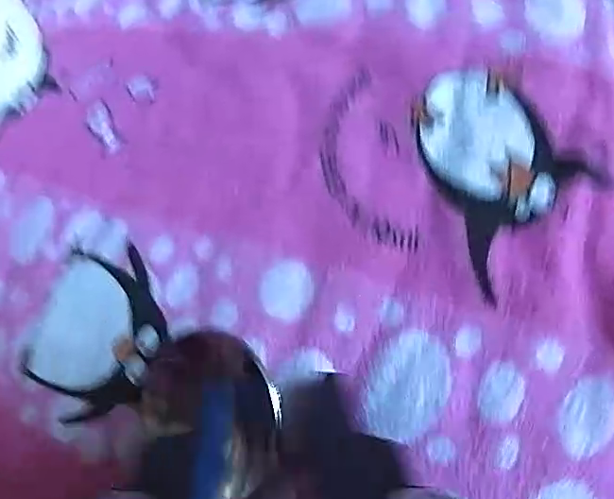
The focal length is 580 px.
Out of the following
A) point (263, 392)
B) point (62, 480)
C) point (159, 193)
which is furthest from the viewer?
point (159, 193)

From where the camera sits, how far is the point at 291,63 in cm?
17.1

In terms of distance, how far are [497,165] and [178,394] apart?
90 mm

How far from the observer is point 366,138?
0.150 m

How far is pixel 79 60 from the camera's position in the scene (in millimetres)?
211

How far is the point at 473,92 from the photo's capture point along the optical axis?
14.5 cm

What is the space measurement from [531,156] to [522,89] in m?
0.021

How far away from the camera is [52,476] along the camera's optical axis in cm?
13.7

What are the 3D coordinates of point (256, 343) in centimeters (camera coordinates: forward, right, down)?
(13.5, -1.2, 2.2)

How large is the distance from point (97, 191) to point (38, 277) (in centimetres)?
3.3

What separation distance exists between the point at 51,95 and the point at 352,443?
18.1 cm

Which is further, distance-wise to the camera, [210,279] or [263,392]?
[210,279]

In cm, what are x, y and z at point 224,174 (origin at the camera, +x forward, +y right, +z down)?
(16.1, -2.3, -2.1)

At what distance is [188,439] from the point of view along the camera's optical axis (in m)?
0.093

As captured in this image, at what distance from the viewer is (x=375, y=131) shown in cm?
15.1

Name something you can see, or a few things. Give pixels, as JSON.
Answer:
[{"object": "shiny metal spoon bowl", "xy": [239, 426]}]

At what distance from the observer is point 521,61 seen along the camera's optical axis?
0.144 meters

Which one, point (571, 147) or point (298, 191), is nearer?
point (571, 147)
